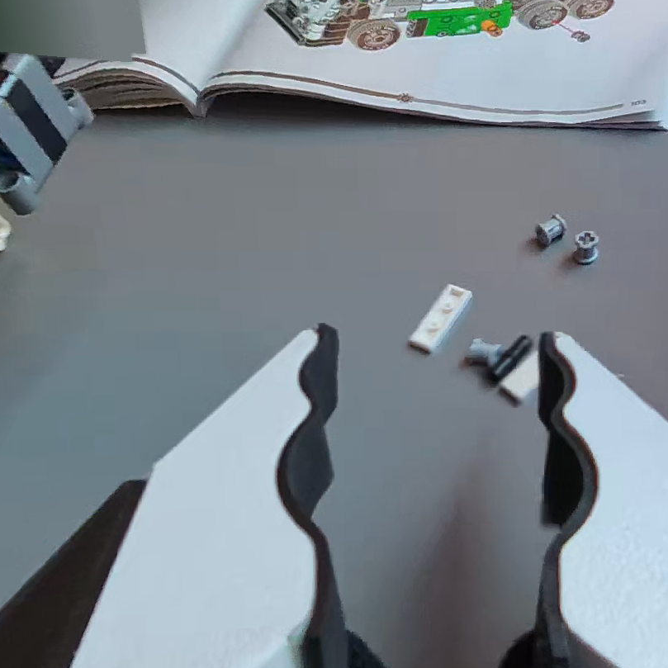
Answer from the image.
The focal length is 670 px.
Distance of the open instruction booklet at (424, 0) from the lens in inches? Answer in JSON.
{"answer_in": 11.7}
Distance of the white plate at (440, 317) from camera < 20 inches? Answer in JSON.
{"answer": true}
In three-dimensional space, how far apart are the open instruction booklet at (424, 0) and the white plate at (440, 317) in inches? Answer in JSON.
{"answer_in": 6.4}
Camera distance of pixel (207, 445) in inches? Answer in JSON.
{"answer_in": 4.0}
Let me check the distance from pixel (11, 78) to pixel (605, 221). Answer in inches. Answer in JSON.
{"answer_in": 6.6}
Quick one: depth of pixel (521, 510) in inches? Answer in JSON.
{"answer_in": 6.4}
How far is pixel (108, 475) located from pixel (499, 175) in inches? Answer in JSON.
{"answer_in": 6.4}
